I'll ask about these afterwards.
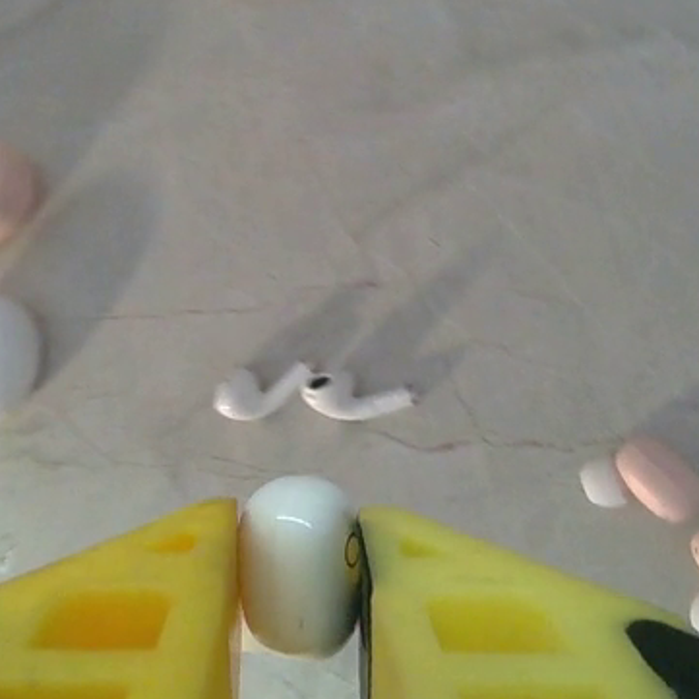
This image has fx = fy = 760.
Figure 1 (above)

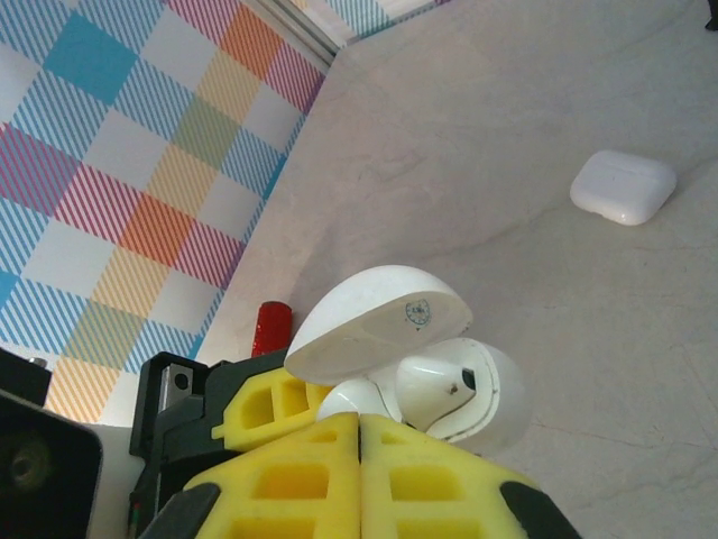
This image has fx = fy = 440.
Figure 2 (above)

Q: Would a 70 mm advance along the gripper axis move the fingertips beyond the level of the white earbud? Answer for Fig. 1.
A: no
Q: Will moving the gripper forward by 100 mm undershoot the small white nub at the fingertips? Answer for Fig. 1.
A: no
